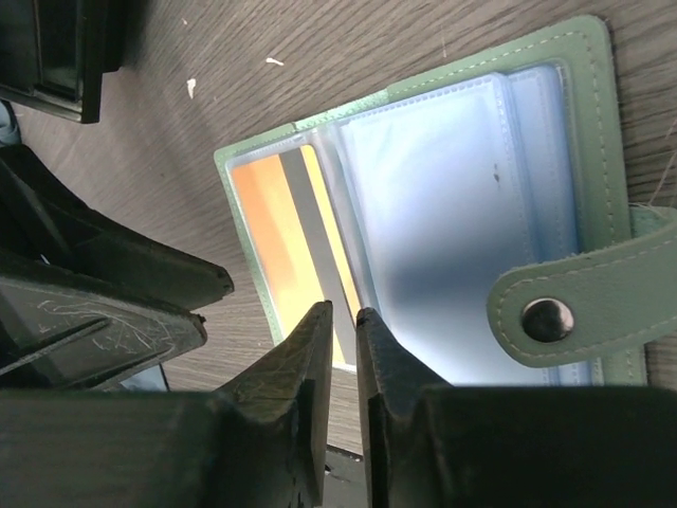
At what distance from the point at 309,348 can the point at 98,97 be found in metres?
0.20

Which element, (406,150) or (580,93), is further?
(406,150)

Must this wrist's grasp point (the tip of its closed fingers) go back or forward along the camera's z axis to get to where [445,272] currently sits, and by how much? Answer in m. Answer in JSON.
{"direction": "back", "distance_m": 0.019}

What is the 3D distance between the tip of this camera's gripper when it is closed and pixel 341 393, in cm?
8.0

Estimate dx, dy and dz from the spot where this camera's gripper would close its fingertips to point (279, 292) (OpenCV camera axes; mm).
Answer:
(-27, -3, 49)

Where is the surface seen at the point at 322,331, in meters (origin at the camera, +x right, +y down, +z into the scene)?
(-0.004, 0.021, 0.122)

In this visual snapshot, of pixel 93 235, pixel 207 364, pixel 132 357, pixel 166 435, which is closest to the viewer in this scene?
pixel 166 435

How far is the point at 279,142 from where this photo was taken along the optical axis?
0.16 m

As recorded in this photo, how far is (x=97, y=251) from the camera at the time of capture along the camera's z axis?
21.0cm

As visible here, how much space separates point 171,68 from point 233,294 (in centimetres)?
12.0

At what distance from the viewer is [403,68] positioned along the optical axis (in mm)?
130

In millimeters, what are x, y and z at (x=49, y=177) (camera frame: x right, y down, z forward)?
(-136, -36, 218)

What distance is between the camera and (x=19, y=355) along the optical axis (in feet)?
0.57

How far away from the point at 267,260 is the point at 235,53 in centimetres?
8.4

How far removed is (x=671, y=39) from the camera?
0.09 m

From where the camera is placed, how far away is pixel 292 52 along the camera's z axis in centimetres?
15.9

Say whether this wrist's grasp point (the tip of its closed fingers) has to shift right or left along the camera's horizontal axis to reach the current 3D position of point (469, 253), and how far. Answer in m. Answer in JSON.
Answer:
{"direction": "right", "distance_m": 0.034}

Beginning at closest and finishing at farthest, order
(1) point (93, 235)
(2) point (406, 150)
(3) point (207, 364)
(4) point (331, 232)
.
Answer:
(2) point (406, 150), (4) point (331, 232), (1) point (93, 235), (3) point (207, 364)

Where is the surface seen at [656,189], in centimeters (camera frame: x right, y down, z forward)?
(6.8, -1.4, 9.5)

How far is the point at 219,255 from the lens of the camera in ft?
0.84

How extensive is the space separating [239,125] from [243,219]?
40 mm

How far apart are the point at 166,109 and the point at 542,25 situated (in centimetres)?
19.4

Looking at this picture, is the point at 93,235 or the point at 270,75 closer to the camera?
the point at 270,75

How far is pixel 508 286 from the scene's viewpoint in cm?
8.8

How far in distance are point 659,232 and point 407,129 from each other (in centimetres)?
6.4

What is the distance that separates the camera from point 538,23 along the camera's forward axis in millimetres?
101
